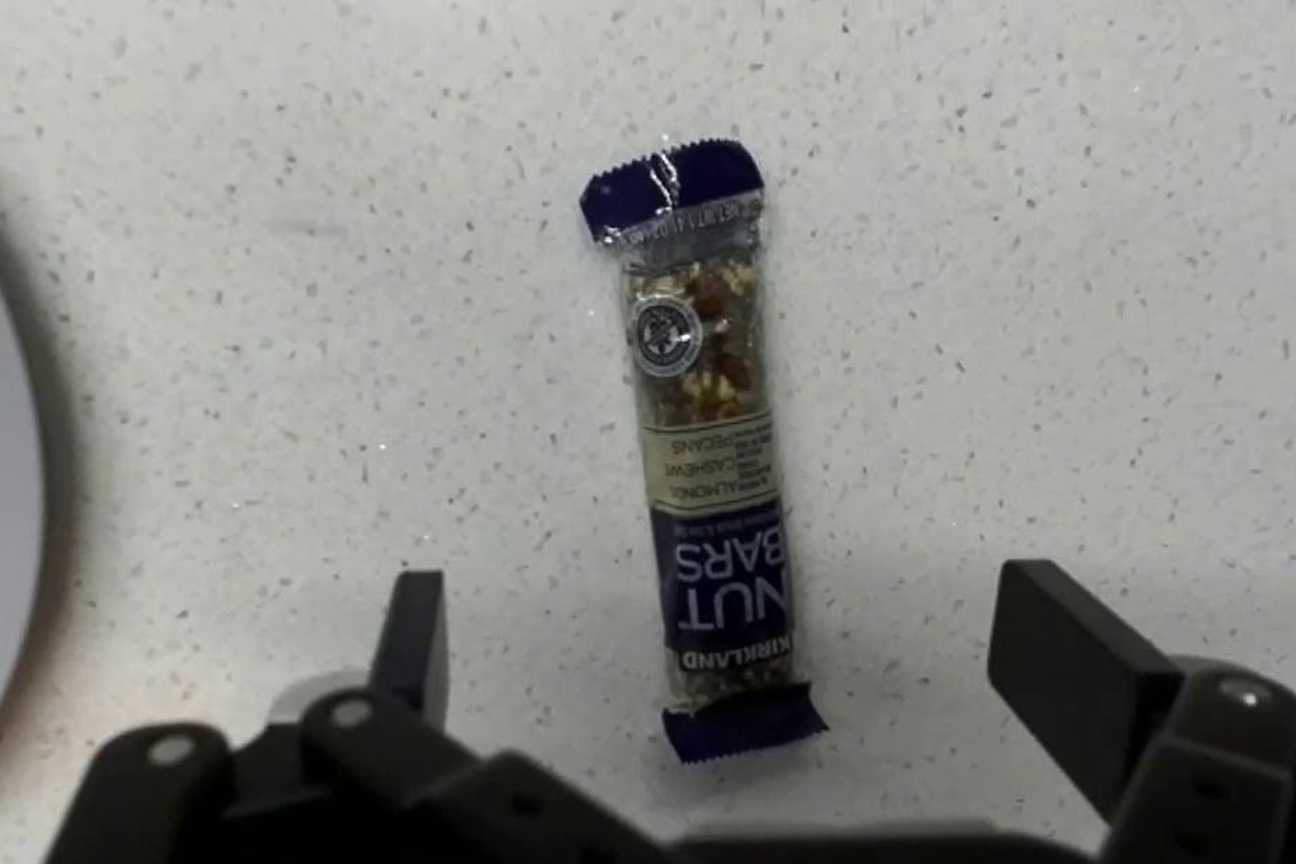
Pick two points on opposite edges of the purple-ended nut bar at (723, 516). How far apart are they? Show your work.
Actual size ≈ 16.1 cm
Edge pixels: (664, 149), (761, 748)
Apparent size = sqrt((761 - 664)^2 + (748 - 149)^2) = 607 px
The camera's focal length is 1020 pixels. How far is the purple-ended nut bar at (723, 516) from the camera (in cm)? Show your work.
Depth = focal length * actual size / apparent size = 1020 * 16.1 / 607 = 27.1 cm
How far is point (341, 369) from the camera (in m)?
0.260
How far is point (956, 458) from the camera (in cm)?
28.8
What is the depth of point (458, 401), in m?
0.266
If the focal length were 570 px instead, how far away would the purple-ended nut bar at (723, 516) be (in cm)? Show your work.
Depth = focal length * actual size / apparent size = 570 * 16.1 / 607 = 15.1 cm
